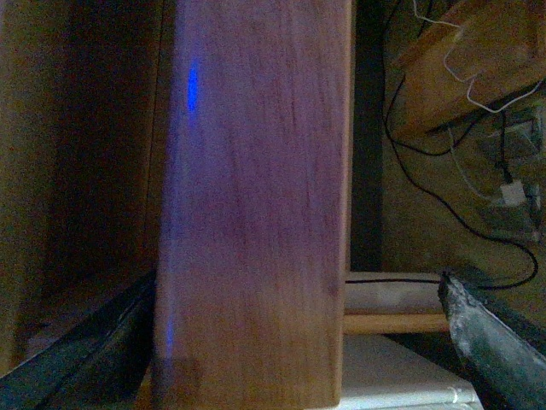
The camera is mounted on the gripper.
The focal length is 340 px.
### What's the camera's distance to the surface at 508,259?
Depth: 0.699 meters.

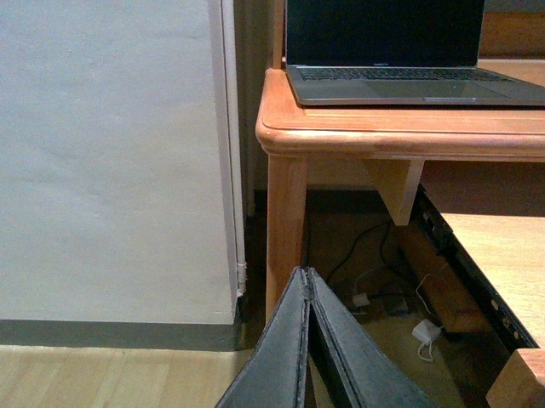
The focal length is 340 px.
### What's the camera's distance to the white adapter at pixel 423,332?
Depth: 0.975 meters.

